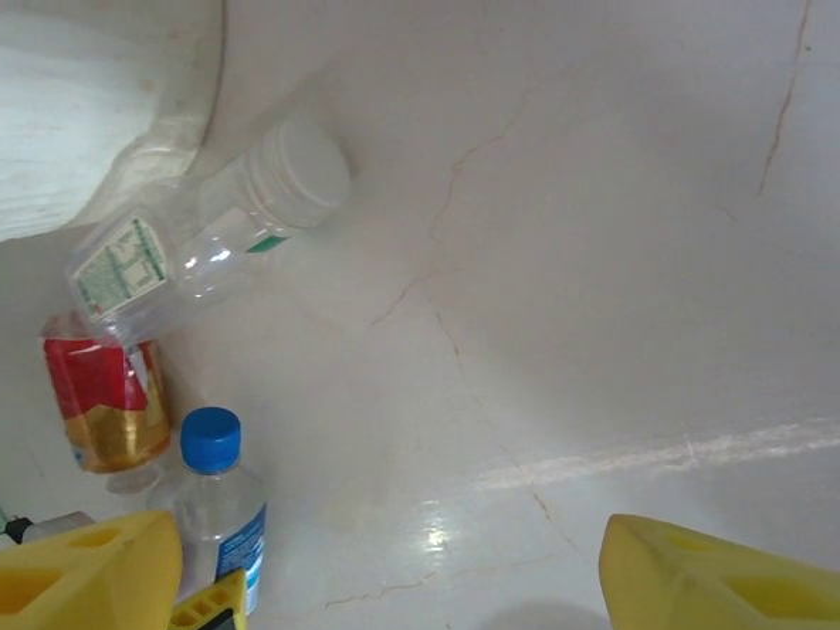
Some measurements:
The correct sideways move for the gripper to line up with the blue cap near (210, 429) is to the left.
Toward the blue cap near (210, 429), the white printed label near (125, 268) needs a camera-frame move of 2.9 cm to the right, 7.9 cm down and 3.3 cm forward.
